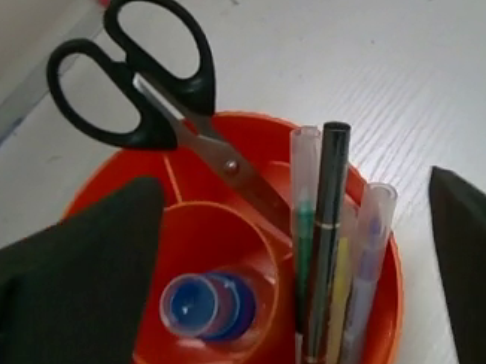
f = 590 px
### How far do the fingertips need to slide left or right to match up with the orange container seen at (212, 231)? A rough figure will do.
It's 3cm left.

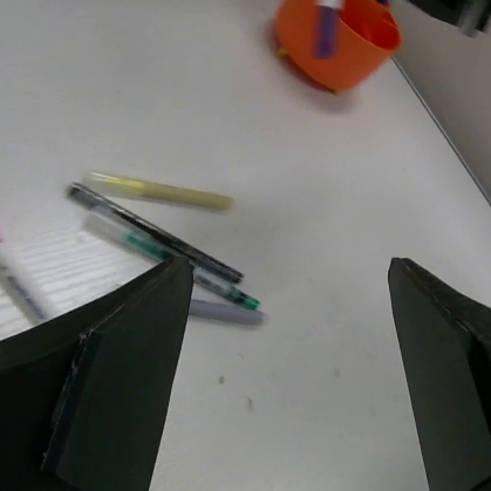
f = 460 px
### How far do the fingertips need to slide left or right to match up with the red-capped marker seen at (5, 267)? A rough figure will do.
It's 17cm left.

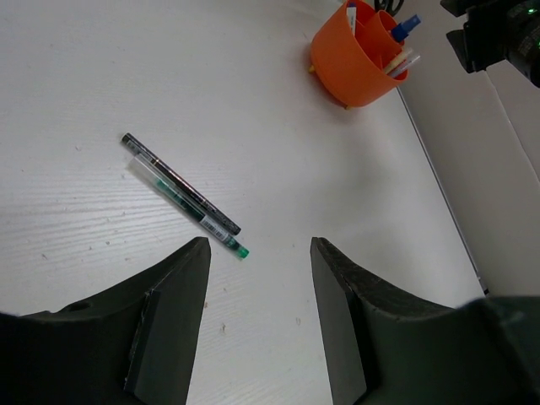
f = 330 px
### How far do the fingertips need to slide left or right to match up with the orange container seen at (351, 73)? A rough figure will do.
It's 12cm right.

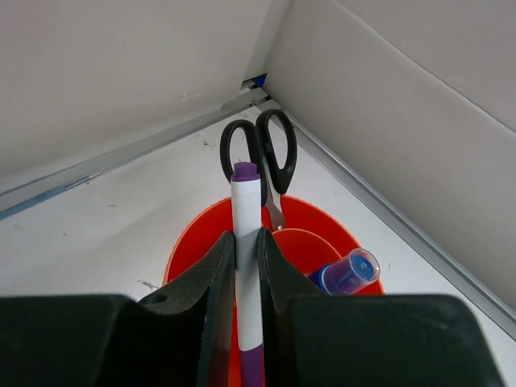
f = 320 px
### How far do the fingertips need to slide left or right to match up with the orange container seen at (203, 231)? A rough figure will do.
It's 3cm left.

